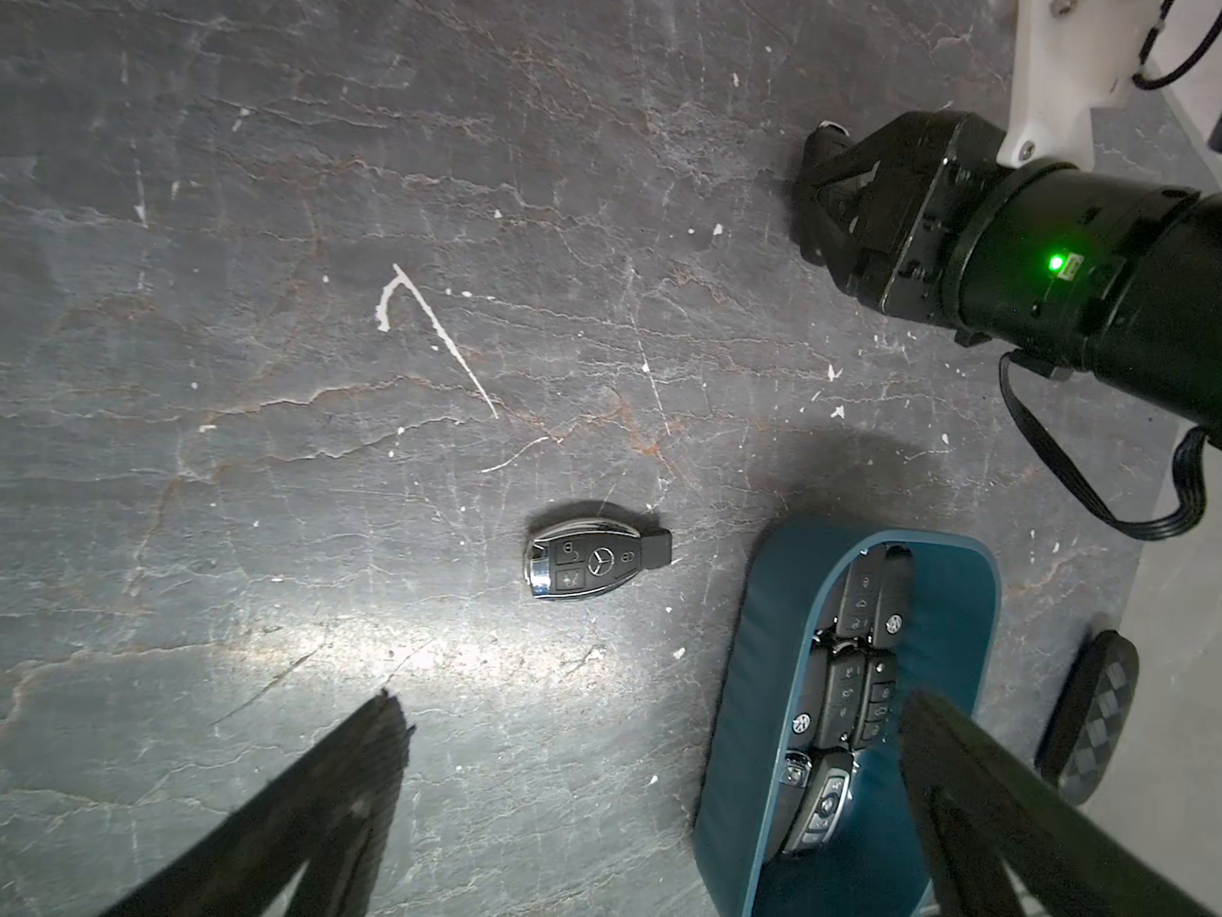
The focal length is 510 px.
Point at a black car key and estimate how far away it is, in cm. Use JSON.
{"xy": [880, 679], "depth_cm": 34.5}
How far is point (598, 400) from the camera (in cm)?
25.1
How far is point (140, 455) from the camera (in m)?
0.178
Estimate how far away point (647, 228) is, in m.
0.250
